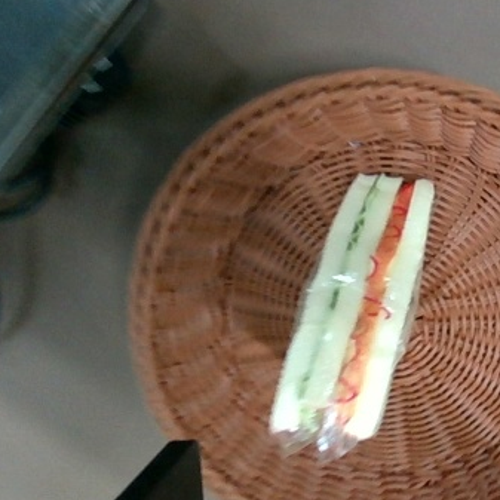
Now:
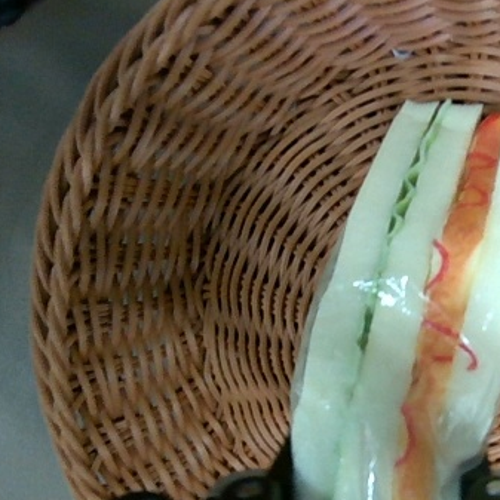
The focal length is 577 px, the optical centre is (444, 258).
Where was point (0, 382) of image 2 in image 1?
[76, 347]
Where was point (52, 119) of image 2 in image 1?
[123, 173]
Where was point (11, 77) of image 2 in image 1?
[95, 145]
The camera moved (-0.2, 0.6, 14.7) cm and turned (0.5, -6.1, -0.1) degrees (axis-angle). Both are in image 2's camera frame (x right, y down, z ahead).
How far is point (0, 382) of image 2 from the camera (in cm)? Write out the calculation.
In image 1: (76, 347)
Lens distortion: small
Corrected for the turn = (76, 347) rotated by (-0.5, 6.1, 0.1) degrees = (157, 346)
Disparity in x = 157 - 0 = 157 px
Pixels from centre = 157 - 444 = -287 px
Depth = (focal length * move right - pixels from centre * move ahead) / disparity = (577 * (-0.2) - (-287) * 14.7) / 157 = (-115.4 - (-4218.9)) / 157 = 4103.5 / 157 = 26.1 cm
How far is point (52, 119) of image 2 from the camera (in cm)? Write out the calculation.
In image 1: (123, 173)
Lens distortion: small
Corrected for the turn = (123, 173) rotated by (-0.5, 6.1, 0.1) degrees = (200, 182)
Disparity in x = 200 - 52 = 148 px
Pixels from centre = 200 - 444 = -244 px
Depth = (focal length * move right - pixels from centre * move ahead) / disparity = (577 * (-0.2) - (-244) * 14.7) / 148 = (-115.4 - (-3586.8)) / 148 = 3471.4 / 148 = 23.5 cm
